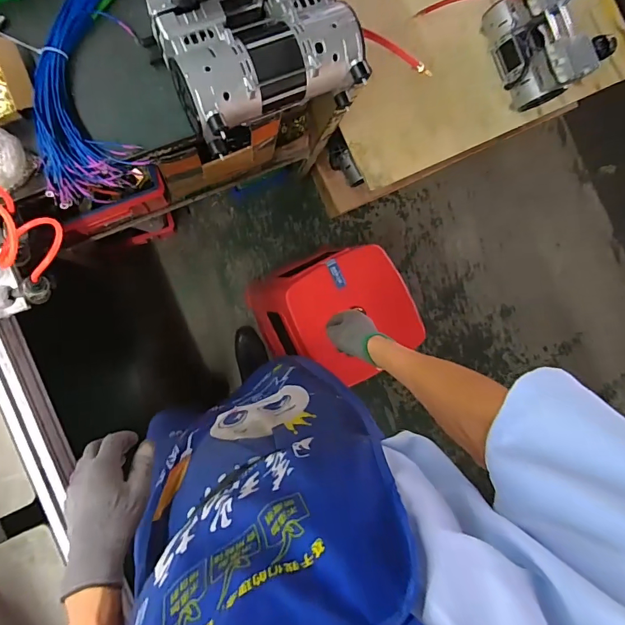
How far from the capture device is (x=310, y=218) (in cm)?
150.0

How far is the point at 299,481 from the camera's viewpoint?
1.151 feet

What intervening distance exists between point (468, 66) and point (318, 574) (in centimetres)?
134.7

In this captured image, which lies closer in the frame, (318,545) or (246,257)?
(318,545)

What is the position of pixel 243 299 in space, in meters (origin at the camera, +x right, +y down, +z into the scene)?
(-0.251, -0.056, 1.435)

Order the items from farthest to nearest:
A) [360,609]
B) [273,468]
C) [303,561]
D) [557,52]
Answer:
1. [557,52]
2. [273,468]
3. [303,561]
4. [360,609]

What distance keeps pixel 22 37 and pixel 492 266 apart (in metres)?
1.612

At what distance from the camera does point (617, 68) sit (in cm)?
126.8

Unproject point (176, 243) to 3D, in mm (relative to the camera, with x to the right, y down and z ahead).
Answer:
(-484, -250, 1395)

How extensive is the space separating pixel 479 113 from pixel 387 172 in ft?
1.114

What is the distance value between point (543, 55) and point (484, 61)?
16.1cm

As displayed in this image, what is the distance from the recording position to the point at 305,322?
0.998 metres

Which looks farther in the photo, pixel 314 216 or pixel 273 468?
pixel 314 216

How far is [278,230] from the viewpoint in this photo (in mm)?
1468

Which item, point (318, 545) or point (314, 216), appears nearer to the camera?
point (318, 545)

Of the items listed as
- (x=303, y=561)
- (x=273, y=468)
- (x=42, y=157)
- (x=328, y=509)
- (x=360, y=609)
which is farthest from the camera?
(x=42, y=157)

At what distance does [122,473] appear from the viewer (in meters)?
0.460

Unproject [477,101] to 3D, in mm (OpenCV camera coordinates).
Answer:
(478, -627, 1217)

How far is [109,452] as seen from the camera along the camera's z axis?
18.03 inches

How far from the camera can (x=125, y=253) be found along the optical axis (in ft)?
4.257

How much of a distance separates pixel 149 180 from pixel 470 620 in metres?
0.991

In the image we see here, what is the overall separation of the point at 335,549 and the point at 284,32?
0.656 m

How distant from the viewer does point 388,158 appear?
1174mm
